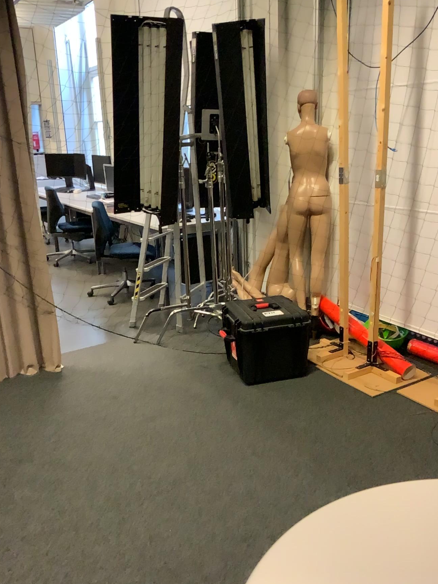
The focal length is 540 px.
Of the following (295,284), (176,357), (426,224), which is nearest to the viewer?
(426,224)

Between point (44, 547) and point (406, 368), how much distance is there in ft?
7.64

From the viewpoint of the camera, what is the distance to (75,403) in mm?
3144

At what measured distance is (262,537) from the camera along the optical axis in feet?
6.76

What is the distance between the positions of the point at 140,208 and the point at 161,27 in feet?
3.96

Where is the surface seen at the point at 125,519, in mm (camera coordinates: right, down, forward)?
(-379, 924, 2176)

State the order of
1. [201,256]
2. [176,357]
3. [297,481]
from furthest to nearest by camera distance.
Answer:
[201,256], [176,357], [297,481]

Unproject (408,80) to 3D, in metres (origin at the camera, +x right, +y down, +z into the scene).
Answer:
(1.16, -1.30, 3.29)

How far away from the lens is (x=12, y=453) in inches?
104

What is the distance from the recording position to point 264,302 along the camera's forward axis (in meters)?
3.76

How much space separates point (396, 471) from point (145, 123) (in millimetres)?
2665

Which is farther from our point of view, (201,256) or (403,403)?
(201,256)

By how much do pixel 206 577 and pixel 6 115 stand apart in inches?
108

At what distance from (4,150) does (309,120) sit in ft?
6.65

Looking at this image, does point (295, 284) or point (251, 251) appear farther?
point (251, 251)

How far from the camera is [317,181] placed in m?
3.77

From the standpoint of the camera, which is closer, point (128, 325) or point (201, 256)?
point (128, 325)

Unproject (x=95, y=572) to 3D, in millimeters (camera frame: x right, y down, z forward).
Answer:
(-443, 1007, 1922)

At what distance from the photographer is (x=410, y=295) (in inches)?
140

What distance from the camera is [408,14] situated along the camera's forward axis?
3.23m

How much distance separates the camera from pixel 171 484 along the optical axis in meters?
2.39

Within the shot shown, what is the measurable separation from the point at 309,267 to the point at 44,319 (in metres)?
1.89

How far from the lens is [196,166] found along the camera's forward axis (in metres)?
4.33
